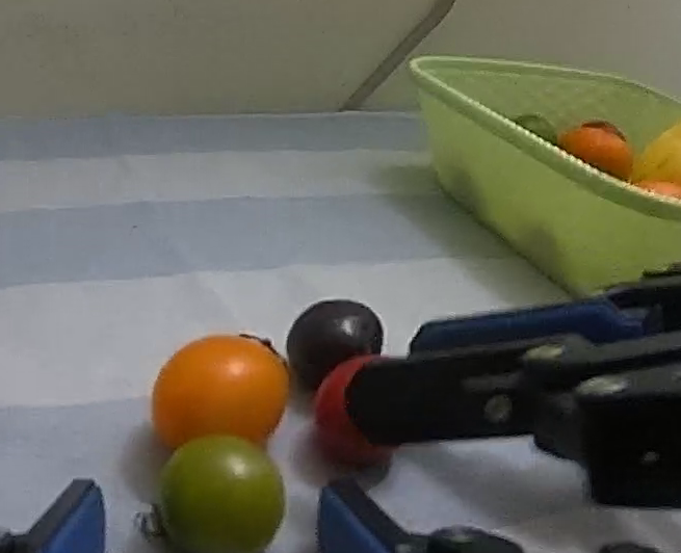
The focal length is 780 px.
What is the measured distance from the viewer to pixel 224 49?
16.34 inches

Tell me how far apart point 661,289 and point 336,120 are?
0.291 metres

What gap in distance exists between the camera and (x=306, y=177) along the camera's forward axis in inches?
13.59

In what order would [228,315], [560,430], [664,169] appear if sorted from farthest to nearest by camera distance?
[664,169]
[228,315]
[560,430]

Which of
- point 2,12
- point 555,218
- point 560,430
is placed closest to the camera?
point 560,430

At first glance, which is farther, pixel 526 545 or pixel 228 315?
pixel 228 315

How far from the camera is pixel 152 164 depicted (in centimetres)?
33.6

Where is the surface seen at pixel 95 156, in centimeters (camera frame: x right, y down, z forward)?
(-11.0, -5.6, 33.7)

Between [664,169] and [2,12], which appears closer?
[664,169]

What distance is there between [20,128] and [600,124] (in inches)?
11.86

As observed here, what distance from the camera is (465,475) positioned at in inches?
7.53

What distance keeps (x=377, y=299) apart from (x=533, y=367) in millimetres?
128

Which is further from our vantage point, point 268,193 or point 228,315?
point 268,193

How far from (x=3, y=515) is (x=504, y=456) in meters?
0.127

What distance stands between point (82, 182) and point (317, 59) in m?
0.186

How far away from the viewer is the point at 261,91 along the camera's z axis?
1.437ft

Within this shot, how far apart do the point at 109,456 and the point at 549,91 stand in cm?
31.5

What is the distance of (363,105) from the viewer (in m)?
0.473

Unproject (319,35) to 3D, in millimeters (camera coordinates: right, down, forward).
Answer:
(-9, -140, 436)

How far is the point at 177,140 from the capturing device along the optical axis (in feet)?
1.216

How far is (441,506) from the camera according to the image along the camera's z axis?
18.1 cm

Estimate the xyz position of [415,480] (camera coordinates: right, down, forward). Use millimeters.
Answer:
(19, 50, 187)

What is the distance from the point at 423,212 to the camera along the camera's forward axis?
32.9cm
